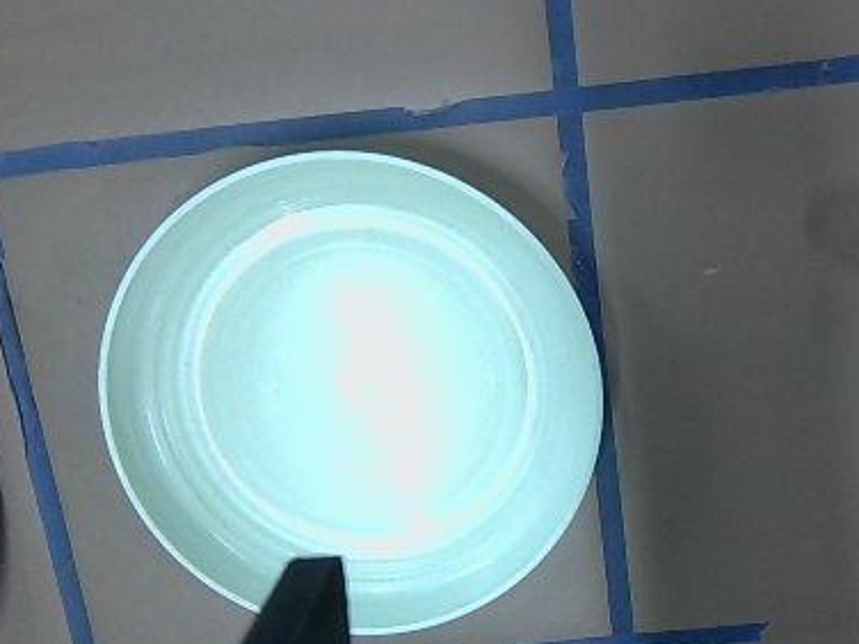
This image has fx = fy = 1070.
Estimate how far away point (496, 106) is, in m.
0.416
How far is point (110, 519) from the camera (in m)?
0.458
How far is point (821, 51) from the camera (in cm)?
41.0
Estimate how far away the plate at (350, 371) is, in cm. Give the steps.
Real size: about 19.6 cm
Opposite edges: (106, 333), (596, 445)
Size in pixels = sqrt((596 - 106)^2 + (445 - 333)^2) = 503 px
Depth = focal length * real size / size in pixels = 1070 * 19.6 / 503 = 41.7 cm
